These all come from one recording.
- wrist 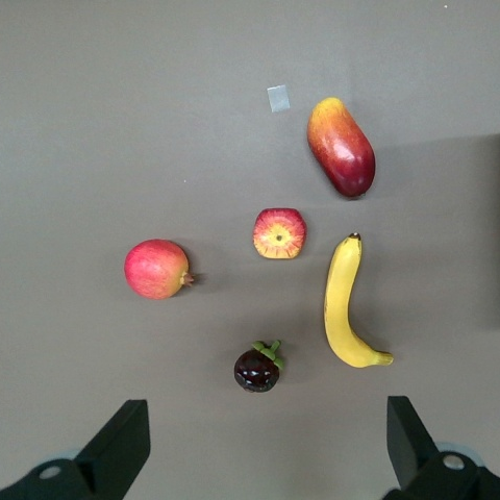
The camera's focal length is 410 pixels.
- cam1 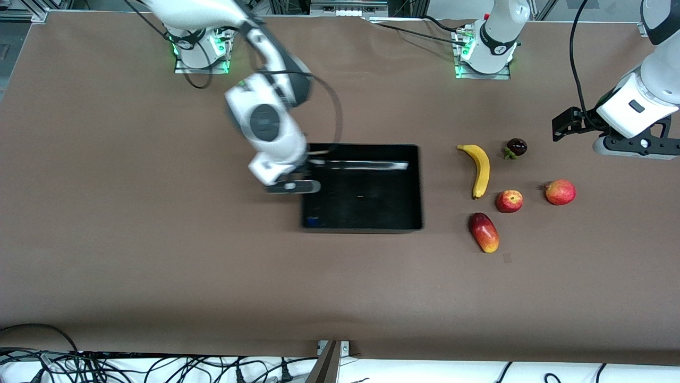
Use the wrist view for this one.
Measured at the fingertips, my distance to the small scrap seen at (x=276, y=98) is 17.1 inches.
